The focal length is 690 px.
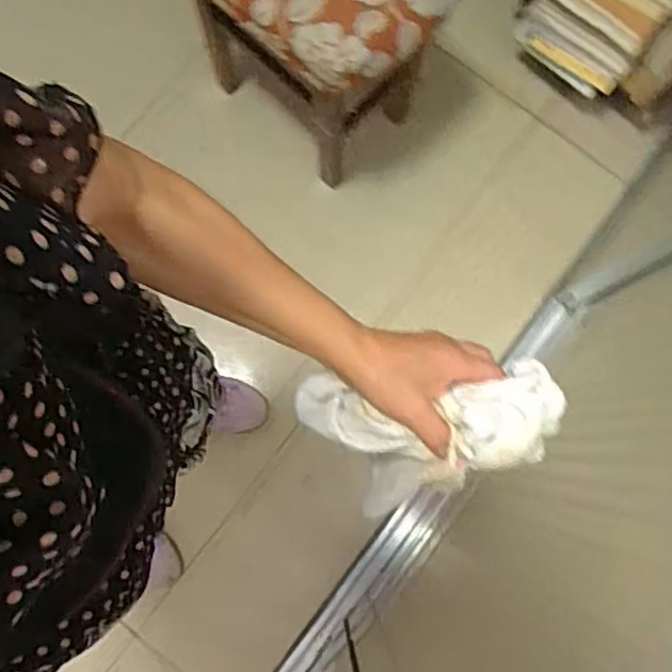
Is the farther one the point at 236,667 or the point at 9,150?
the point at 236,667

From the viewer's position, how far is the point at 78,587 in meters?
0.418

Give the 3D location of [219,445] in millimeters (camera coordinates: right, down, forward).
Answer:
(-207, 194, 1225)

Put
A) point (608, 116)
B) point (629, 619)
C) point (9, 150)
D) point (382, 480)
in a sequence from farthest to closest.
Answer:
point (608, 116)
point (629, 619)
point (382, 480)
point (9, 150)

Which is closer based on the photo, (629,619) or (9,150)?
(9,150)

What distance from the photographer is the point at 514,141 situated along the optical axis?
1362mm

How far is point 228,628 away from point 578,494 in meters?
0.655

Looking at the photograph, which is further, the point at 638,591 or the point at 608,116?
the point at 608,116

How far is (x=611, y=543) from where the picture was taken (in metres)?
1.158

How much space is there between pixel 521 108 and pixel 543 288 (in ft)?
1.202

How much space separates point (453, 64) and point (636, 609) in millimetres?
1027

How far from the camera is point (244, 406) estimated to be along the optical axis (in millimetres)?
1216

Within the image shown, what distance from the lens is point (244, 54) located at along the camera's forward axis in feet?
3.886

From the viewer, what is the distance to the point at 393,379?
454 millimetres

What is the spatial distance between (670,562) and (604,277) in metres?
0.466

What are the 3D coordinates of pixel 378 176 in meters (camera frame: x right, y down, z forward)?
(0.082, -0.311, 1.348)

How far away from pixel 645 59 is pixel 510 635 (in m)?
1.024

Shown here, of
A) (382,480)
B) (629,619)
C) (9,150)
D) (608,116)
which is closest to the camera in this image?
(9,150)

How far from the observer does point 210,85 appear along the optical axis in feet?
4.257

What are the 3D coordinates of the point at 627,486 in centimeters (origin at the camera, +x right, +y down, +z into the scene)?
(49.2, 25.4, 116.3)

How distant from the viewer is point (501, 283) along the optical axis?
52.64 inches

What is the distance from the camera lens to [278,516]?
122.8cm

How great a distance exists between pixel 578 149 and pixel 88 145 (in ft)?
4.199
